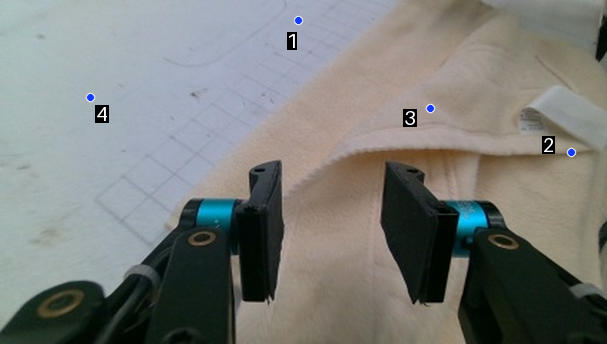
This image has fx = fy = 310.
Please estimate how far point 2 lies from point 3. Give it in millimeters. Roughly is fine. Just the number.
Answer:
100
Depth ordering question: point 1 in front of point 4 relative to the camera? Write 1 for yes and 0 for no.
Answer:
0
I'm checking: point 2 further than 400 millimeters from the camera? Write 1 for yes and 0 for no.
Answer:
0
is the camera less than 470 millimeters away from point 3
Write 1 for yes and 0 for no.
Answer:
1
